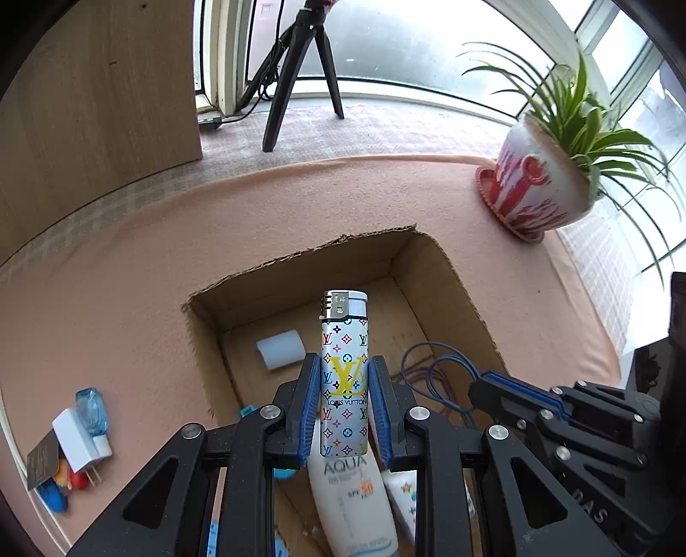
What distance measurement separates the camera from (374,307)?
0.757 feet

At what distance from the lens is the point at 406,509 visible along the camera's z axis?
0.14 metres

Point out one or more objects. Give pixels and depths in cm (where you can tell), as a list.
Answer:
- white lighter (344, 377): 11.3 cm
- small white block (281, 352): 18.5 cm
- white charger (79, 437)
- pink-covered table (129, 266): 19.2 cm
- open cardboard box (433, 274): 20.0 cm

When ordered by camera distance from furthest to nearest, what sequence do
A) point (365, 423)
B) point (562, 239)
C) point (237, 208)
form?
1. point (562, 239)
2. point (237, 208)
3. point (365, 423)

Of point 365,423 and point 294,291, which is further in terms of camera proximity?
point 294,291

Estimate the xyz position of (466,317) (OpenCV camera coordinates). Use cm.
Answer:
(9.3, 2.0, 18.5)

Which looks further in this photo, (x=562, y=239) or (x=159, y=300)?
(x=562, y=239)

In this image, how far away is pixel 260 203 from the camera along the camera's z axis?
25.2 centimetres

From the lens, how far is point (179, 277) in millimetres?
203

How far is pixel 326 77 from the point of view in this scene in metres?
0.28

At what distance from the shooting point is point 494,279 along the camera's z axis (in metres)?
0.29

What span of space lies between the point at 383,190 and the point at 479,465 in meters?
0.30

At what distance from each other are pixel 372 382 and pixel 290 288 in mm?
104

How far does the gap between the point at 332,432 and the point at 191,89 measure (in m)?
0.33

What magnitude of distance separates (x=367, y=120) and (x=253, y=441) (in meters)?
0.46

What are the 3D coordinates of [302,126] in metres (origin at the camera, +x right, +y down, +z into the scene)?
(-0.060, -0.242, 0.329)

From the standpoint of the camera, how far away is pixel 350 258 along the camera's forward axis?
19.1 centimetres

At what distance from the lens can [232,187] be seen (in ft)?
0.83
